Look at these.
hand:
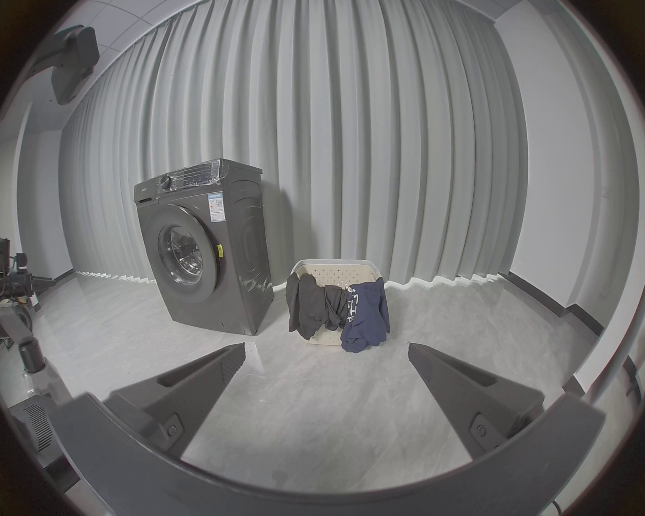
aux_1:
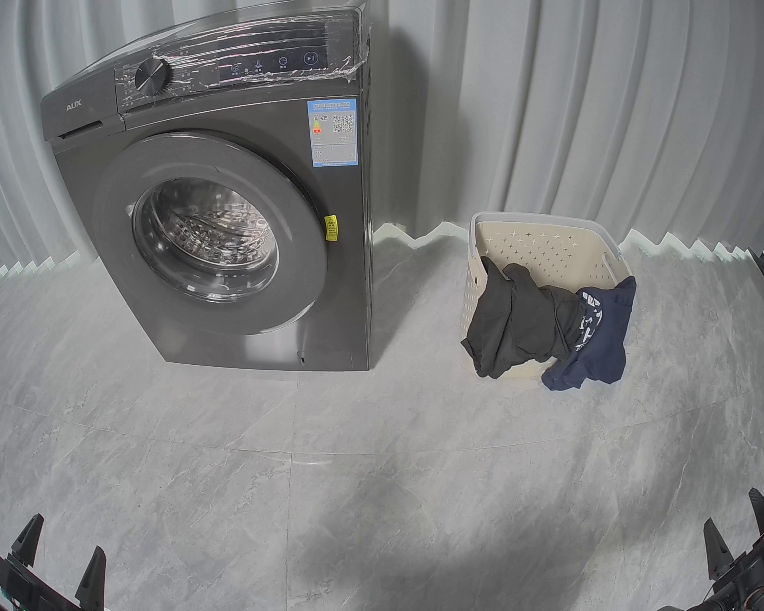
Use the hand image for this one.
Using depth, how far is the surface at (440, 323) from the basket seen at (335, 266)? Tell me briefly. About 708 millimetres.
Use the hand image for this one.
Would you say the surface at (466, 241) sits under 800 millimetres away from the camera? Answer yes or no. No
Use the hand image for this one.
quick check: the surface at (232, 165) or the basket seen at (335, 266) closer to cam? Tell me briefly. It looks like the surface at (232, 165) is nearer.
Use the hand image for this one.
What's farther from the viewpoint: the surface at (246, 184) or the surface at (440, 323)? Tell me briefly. The surface at (440, 323).
